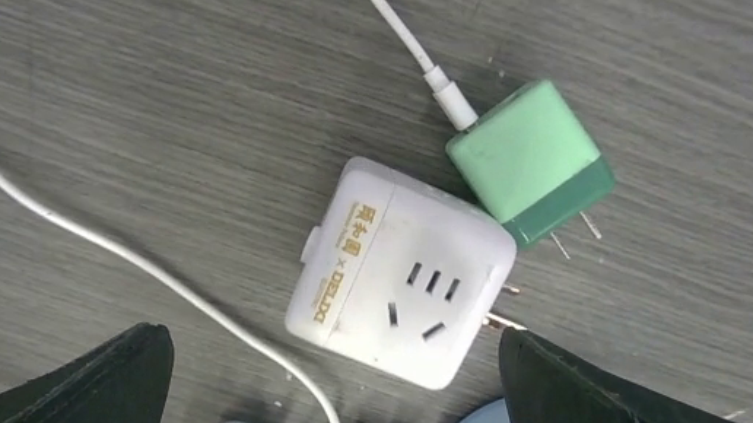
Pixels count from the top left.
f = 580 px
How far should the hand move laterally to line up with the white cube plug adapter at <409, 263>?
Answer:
2 centimetres right.
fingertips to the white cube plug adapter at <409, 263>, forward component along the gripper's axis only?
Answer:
About 3 centimetres.
